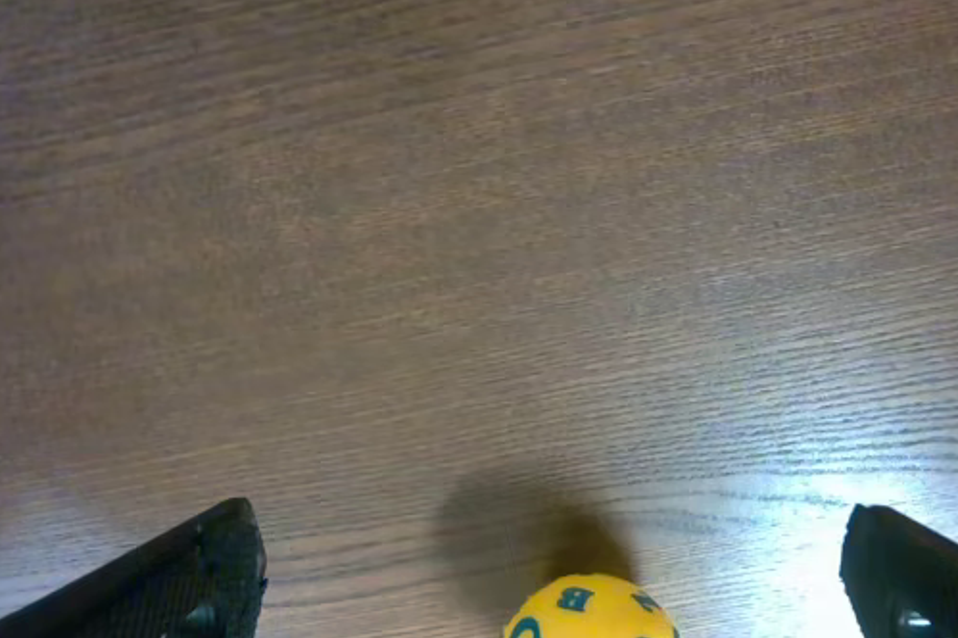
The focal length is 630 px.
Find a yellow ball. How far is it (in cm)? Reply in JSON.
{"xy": [594, 615], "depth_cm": 19.3}
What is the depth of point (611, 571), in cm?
23.7
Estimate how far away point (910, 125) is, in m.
0.207
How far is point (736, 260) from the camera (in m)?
0.215
